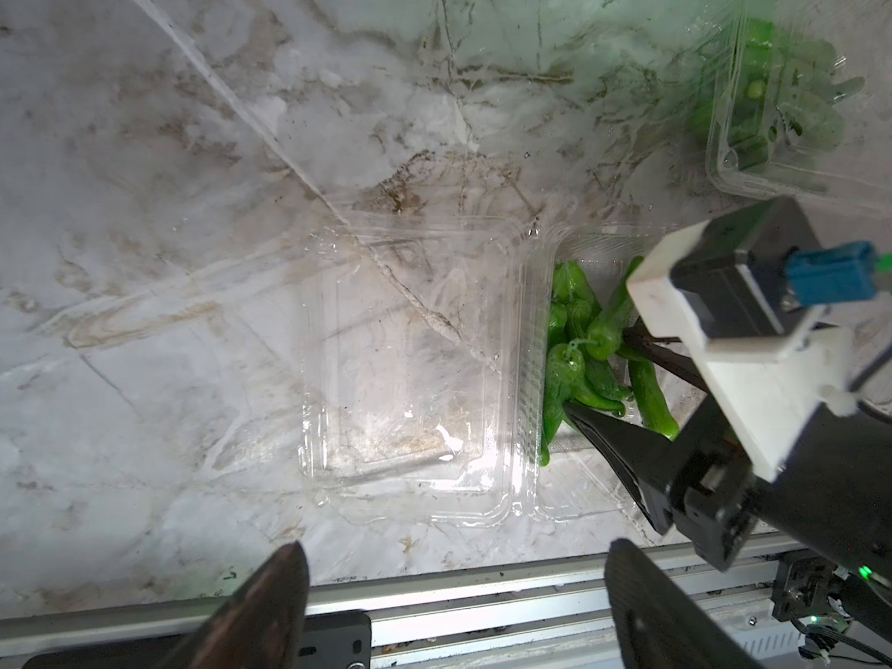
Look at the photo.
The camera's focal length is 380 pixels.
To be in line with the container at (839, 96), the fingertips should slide 282 mm to the right.
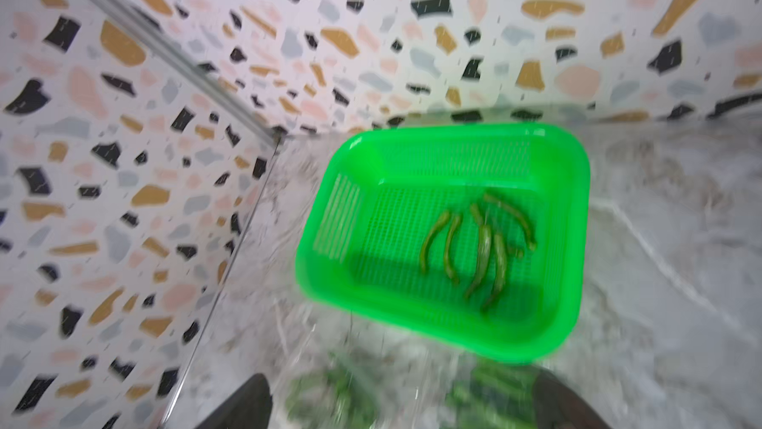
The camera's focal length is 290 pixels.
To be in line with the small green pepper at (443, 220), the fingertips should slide 62 mm to the right.
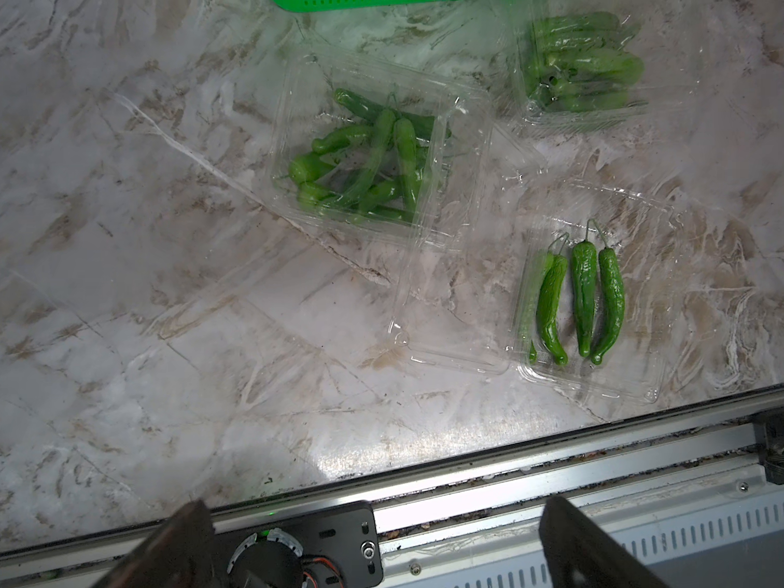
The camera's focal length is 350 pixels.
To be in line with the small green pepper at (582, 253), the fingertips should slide 197 mm to the right.
